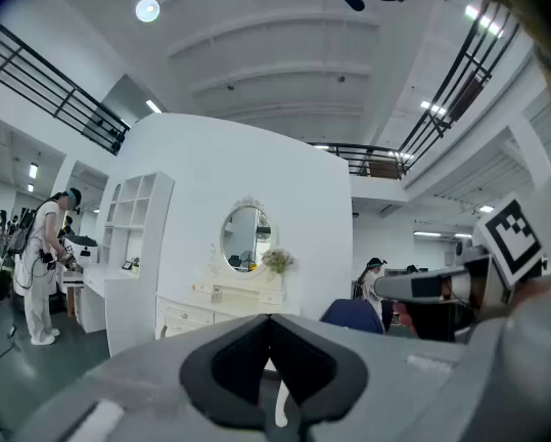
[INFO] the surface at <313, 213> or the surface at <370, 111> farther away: the surface at <370, 111>
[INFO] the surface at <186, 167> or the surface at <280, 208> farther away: the surface at <186, 167>
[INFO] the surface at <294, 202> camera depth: 1.32 m
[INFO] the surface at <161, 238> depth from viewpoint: 1.41 m
